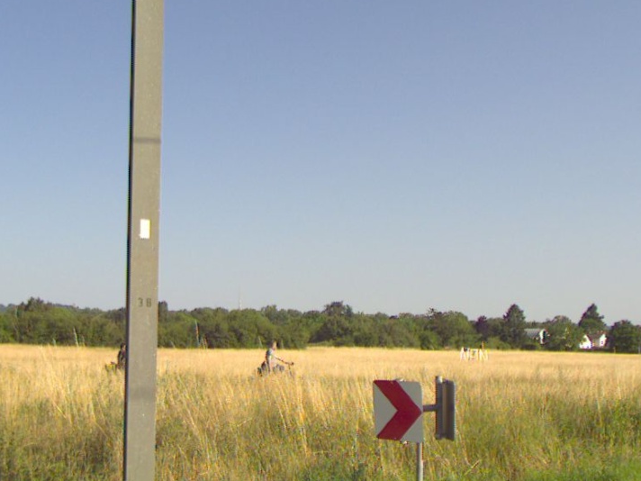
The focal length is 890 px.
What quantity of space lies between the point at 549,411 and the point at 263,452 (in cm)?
486

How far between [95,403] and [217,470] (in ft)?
7.05

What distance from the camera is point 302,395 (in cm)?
967

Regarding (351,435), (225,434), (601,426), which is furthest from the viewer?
(601,426)

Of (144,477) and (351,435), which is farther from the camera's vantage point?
(351,435)

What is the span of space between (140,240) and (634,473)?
5.71m

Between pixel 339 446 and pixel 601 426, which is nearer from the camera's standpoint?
pixel 339 446

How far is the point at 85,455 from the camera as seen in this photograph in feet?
26.0

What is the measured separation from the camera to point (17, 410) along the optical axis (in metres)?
8.29

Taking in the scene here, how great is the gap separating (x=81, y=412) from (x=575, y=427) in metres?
6.29

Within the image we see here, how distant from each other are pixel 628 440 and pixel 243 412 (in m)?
4.88

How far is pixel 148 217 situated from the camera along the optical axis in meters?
6.85

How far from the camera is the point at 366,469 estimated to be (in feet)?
26.5

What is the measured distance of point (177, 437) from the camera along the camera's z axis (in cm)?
818

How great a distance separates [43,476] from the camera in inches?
299

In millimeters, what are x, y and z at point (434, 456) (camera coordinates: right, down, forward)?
(1169, 2157, 9286)

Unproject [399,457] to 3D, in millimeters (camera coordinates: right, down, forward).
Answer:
(803, 2169, 9279)

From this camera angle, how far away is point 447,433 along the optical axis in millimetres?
9496

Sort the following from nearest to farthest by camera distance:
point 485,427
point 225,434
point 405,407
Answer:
point 405,407 < point 225,434 < point 485,427

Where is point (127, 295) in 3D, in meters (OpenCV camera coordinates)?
(-1.51, 0.41, 6.78)

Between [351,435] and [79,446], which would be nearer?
[79,446]

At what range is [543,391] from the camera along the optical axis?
1180cm

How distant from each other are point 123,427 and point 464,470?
4030 millimetres
